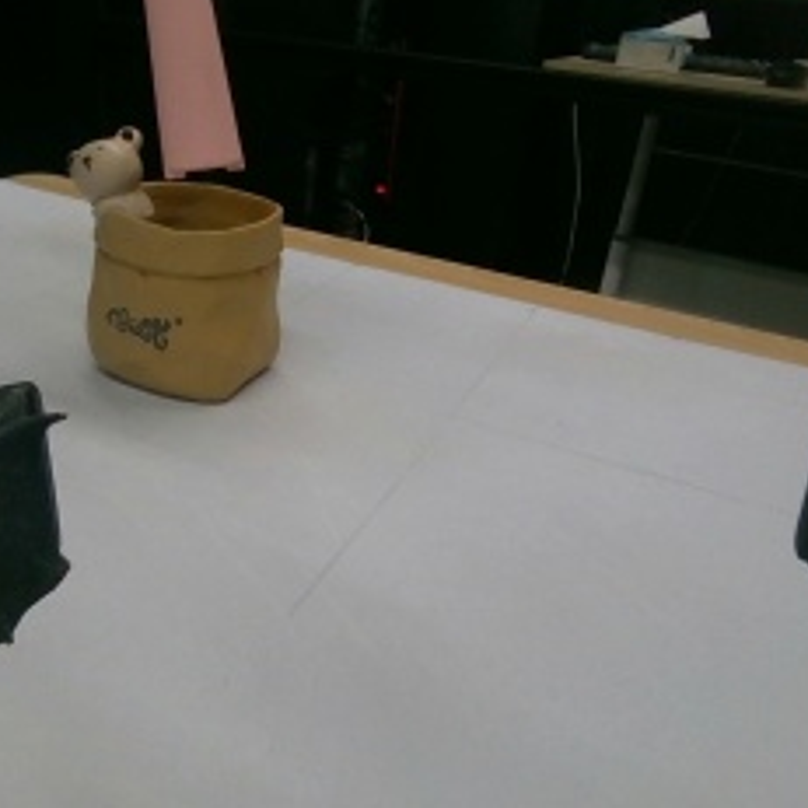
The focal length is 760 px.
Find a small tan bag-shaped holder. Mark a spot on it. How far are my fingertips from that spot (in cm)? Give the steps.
Where the fingertips would meet: at (421, 446), depth ≈ 11.2 cm
Small tan bag-shaped holder: at (187, 274), depth ≈ 29.6 cm
Ahead = object depth - fingertip depth = 29.6 - 11.2 = 18.4 cm
Right of the fingertips ≈ -7.6 cm
Down from the fingertips ≈ -5.3 cm
Total distance = √(ahead² + right² + down²) = √(18.4² + (-7.6)² + (-5.3)²) = 20.6 cm
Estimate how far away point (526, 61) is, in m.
1.503
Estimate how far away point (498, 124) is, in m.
1.686
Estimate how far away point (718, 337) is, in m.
0.464
